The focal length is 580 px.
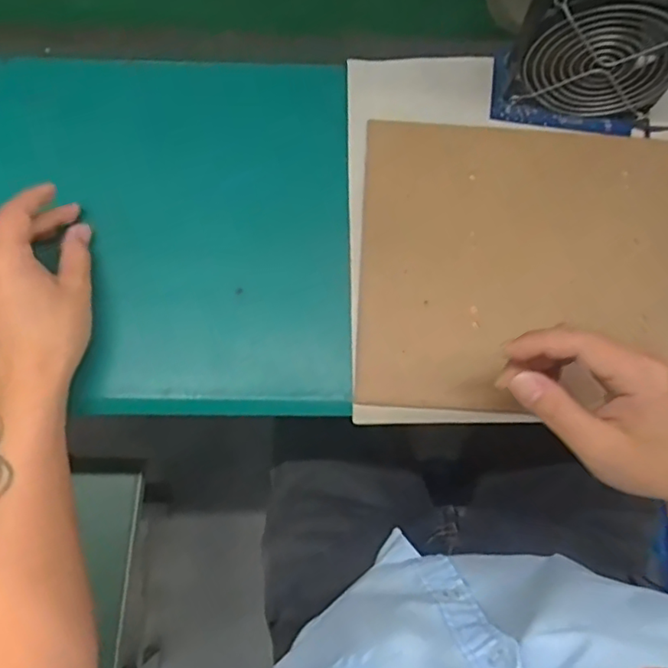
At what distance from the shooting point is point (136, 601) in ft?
3.016

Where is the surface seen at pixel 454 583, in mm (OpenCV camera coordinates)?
(93, 190, 449)

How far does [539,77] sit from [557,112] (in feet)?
0.137

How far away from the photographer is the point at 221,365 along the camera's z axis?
0.443 meters

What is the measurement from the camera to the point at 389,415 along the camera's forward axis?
0.426 m

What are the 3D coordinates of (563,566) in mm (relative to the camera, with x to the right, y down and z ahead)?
(186, 188, 472)

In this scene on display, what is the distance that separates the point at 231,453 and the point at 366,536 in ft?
2.015

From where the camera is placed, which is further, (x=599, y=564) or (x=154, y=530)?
(x=154, y=530)

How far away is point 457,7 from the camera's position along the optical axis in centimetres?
50.8

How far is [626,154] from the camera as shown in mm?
468

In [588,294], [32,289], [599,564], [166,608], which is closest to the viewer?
[32,289]

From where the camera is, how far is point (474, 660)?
35.2cm

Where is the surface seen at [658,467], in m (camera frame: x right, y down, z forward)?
(0.184, 0.076, 0.328)

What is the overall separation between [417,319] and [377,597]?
21.7 cm

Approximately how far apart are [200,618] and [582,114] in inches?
41.06

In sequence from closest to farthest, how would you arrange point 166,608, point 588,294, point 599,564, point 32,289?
point 32,289
point 588,294
point 599,564
point 166,608

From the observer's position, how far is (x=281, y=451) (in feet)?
2.105

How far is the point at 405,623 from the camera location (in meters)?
0.384

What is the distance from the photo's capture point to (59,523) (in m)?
0.376

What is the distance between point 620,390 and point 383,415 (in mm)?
164

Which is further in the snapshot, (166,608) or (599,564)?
(166,608)

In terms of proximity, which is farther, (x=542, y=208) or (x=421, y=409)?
(x=542, y=208)

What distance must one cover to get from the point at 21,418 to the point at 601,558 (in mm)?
527
